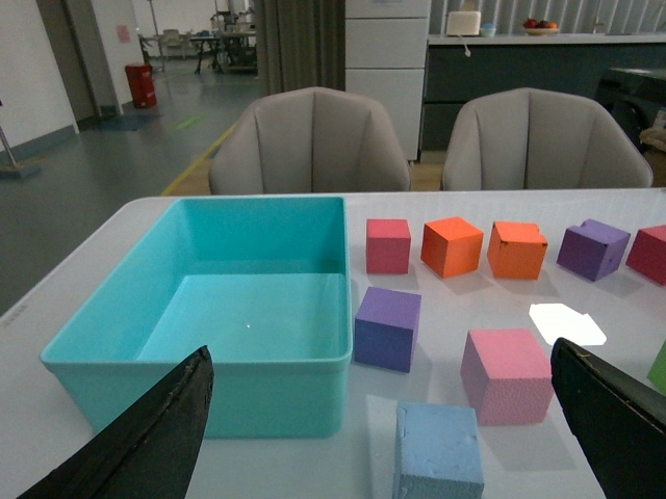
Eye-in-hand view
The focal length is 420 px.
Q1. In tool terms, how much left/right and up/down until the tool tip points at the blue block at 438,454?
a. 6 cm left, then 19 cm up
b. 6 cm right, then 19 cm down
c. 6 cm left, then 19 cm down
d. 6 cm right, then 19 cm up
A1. b.

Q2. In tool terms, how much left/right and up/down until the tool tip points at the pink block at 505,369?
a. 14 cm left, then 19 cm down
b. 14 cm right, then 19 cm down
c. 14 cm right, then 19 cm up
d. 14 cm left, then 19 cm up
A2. b.

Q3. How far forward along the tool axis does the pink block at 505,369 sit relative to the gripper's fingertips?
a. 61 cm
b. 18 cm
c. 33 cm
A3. b.

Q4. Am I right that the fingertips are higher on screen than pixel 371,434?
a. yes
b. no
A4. a.

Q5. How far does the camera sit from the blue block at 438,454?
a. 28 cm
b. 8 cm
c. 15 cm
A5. a.

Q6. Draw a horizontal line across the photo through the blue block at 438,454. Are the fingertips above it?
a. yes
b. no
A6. a.

